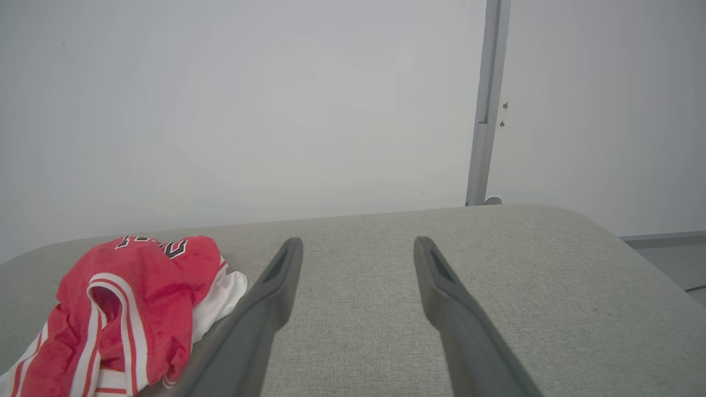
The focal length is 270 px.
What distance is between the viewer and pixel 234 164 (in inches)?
23.48

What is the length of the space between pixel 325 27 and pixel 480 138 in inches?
15.89

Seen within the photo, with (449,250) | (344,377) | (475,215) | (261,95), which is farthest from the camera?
(261,95)

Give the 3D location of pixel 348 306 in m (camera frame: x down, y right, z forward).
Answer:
(0.115, -0.004, 0.290)

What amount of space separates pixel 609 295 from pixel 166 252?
1.557 feet

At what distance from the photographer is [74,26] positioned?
0.474m

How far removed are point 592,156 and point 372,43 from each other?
1.951ft

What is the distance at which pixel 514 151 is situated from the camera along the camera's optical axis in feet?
2.100

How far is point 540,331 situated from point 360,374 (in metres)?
0.169

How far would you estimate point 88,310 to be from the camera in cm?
23.4

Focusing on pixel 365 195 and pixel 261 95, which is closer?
pixel 261 95

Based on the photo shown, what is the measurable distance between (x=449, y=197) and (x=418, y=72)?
286mm

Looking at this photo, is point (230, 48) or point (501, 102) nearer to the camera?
point (230, 48)

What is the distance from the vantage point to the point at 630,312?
0.253m

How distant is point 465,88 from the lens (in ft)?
1.740

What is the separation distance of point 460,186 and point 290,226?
15.62 inches

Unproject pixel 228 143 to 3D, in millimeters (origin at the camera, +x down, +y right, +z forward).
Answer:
(-116, -259, 575)

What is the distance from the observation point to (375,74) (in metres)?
0.519

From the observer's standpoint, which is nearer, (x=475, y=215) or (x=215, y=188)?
(x=475, y=215)

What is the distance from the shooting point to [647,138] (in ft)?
2.058

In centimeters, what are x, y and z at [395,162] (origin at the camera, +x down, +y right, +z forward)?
(-7.8, 9.5, 60.0)

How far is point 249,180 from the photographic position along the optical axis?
0.614 meters

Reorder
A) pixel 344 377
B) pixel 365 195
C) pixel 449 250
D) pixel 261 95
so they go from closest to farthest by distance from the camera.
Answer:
pixel 344 377 < pixel 449 250 < pixel 261 95 < pixel 365 195
